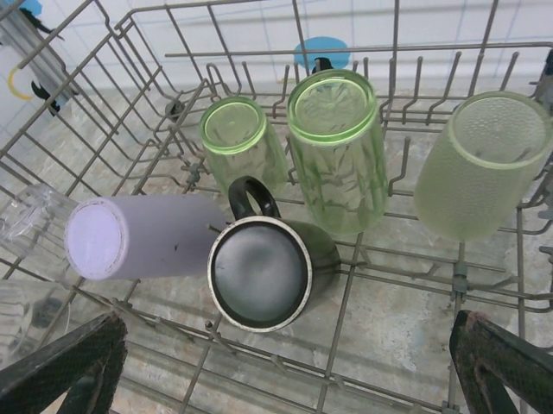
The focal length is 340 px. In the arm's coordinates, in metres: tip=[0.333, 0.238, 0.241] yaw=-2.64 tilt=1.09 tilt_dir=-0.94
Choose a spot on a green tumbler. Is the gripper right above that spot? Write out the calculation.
Green tumbler: pixel (337, 140)
Spot straight below the gripper: (353, 408)
Gap right in the picture ≈ 0.020 m (measured parallel to the ground, though from here the point appears left of the landing spot)
Gap up in the picture ≈ 0.136 m
Picture right, in the arm's axes = (cos(yaw), sin(yaw)) = (cos(-2.64), sin(-2.64)) = (-0.877, -0.481)
Picture up, in the arm's axes = (-sin(yaw), cos(yaw)) = (0.481, -0.877)
Move = gap right × picture right + gap up × picture up = 0.020 × (-0.877, -0.481) + 0.136 × (0.481, -0.877) = (0.048, -0.129) m
New position = tip + move = (0.333, 0.238) + (0.048, -0.129) = (0.381, 0.109) m
Length of the move = √(0.048² + (-0.129)²) = 0.138 m
Lined up (within 0.02 m)? 0.138 ≥ 0.02, so no
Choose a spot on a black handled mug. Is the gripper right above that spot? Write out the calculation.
Black handled mug: pixel (271, 265)
Spot straight below the gripper: (353, 408)
Gap right in the picture ≈ -0.037 m
Gap up in the picture ≈ 0.076 m
Picture right, in the arm's axes = (cos(yaw), sin(yaw)) = (cos(-2.64), sin(-2.64)) = (-0.877, -0.481)
Picture up, in the arm's axes = (-sin(yaw), cos(yaw)) = (0.481, -0.877)
Move = gap right × picture right + gap up × picture up = -0.037 × (-0.877, -0.481) + 0.076 × (0.481, -0.877) = (0.069, -0.049) m
New position = tip + move = (0.333, 0.238) + (0.069, -0.049) = (0.402, 0.189) m
Length of the move = √(0.069² + (-0.049)²) = 0.085 m
Lined up (within 0.02 m)? 0.085 ≥ 0.02, so no
